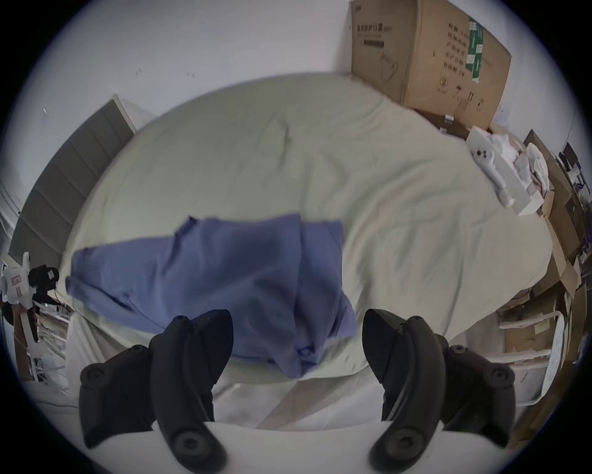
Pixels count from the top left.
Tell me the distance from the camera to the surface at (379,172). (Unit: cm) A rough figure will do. 24
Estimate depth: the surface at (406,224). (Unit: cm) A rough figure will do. 20
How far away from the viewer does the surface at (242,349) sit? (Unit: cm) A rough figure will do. 16
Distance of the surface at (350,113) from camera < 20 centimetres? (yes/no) No
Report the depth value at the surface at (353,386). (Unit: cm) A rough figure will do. 12
